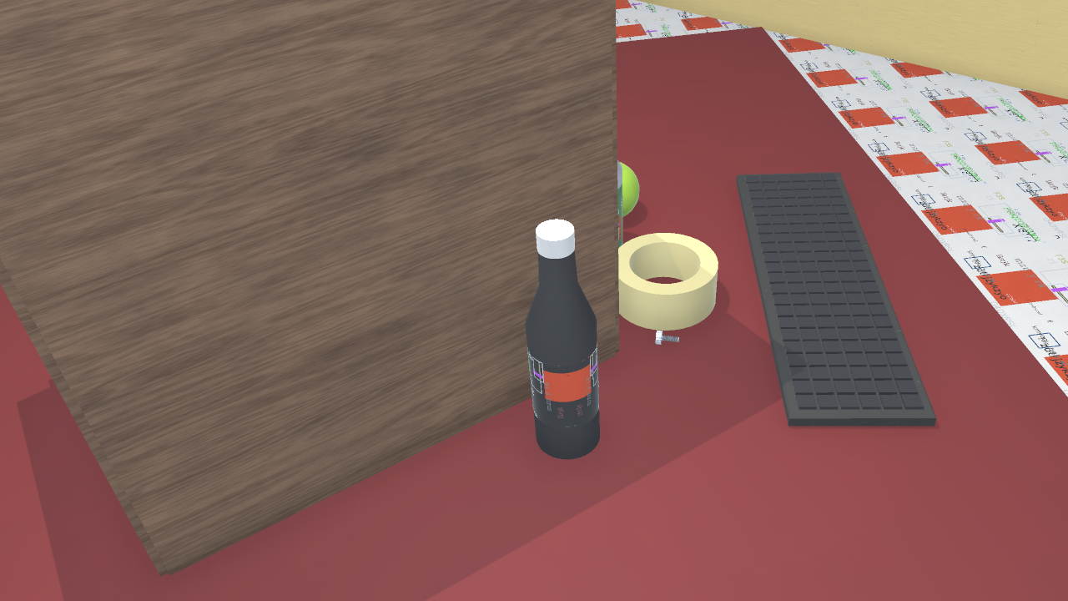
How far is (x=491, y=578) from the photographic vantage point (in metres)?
0.724

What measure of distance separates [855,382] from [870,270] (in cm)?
18.5

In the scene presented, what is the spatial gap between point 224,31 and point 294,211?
0.446 feet

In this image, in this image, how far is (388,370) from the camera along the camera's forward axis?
0.764m

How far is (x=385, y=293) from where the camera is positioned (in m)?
0.720

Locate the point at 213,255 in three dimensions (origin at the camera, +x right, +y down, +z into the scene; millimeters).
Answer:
(-222, -31, 622)

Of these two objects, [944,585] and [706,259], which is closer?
[944,585]

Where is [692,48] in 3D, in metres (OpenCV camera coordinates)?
(0.266, -0.424, 1.512)

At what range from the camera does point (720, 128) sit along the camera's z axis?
1.286 metres

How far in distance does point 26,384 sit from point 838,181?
96.7 cm

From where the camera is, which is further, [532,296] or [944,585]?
[532,296]

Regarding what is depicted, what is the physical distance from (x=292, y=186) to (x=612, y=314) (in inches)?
14.56

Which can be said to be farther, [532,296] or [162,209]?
[532,296]

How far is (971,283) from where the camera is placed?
0.976 m

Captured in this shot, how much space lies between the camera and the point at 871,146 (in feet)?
8.993

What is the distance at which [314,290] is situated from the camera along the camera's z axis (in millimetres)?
682

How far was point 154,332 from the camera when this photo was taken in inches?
24.71
